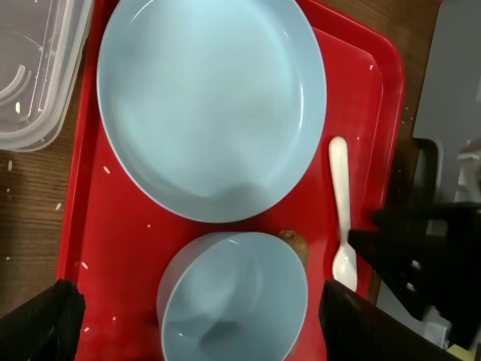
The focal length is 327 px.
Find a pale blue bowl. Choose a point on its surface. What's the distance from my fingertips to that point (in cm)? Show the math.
Where the fingertips would meet: pixel (198, 297), depth ≈ 9.5 cm
Pale blue bowl: pixel (232, 301), depth ≈ 27.5 cm
Ahead = object depth - fingertip depth = 27.5 - 9.5 = 18.0 cm
Right of the fingertips ≈ 2.6 cm
Down from the fingertips ≈ 6.8 cm
Straight-line distance = sqrt(ahead^2 + right^2 + down^2) = sqrt(18.0^2 + 2.6^2 + 6.8^2) = 19.4 cm
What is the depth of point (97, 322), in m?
0.23
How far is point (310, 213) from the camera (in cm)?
30.7
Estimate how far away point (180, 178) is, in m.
0.24
